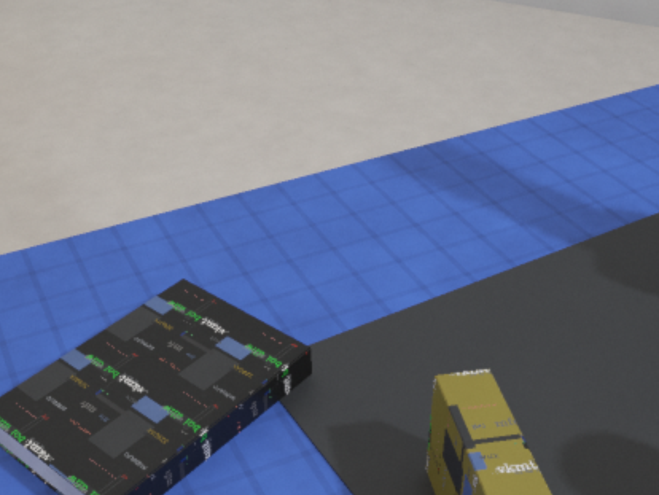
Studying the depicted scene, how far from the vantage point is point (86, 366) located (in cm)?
67.1

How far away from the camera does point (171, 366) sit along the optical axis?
0.672m

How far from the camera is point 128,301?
0.780 meters

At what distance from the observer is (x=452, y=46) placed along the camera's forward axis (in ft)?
9.274

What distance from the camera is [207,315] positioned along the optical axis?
720mm

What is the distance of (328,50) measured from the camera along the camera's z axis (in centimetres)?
282.1

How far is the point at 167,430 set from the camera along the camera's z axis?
62.0 centimetres

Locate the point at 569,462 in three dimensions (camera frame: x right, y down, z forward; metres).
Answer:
(0.158, 0.143, 0.636)

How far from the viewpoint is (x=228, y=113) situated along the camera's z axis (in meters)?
2.492

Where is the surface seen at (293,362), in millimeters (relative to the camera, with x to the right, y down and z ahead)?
(-26, 83, 678)

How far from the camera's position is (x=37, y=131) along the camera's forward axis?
2.421 m

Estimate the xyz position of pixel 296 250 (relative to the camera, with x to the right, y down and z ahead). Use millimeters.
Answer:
(-30, 3, 841)
